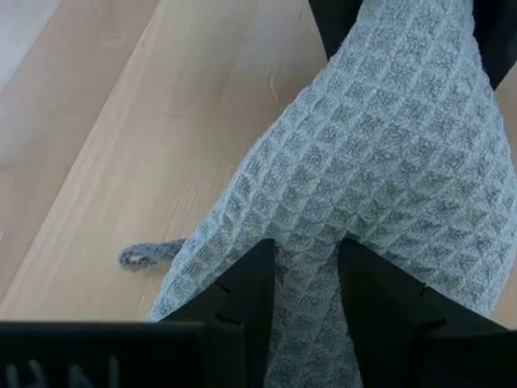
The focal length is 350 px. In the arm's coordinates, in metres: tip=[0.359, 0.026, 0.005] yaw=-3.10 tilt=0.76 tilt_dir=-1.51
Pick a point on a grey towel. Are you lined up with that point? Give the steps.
Grey towel: at (377, 166)
Spot straight below the gripper: (308, 258)
Offset right in the picture ≈ 0.018 m
Offset up in the picture ≈ 0.021 m
Picture right, in the arm's axes = (cos(yaw), sin(yaw)) = (cos(-3.10), sin(-3.10)) = (-0.999, -0.042)
Picture up, in the arm's axes = (-sin(yaw), cos(yaw)) = (0.042, -0.999)
Move = offset right * picture right + offset up * picture up = 0.018 * (-0.999, -0.042) + 0.021 * (0.042, -0.999) = (-0.017, -0.022) m
Goal = tip + move = (0.359, 0.026) + (-0.017, -0.022) = (0.342, 0.004) m
Distance to move = sqrt((-0.017)^2 + (-0.022)^2) = 0.028 m
Lined up (within 0.02 m)? 0.028 >= 0.02, so no
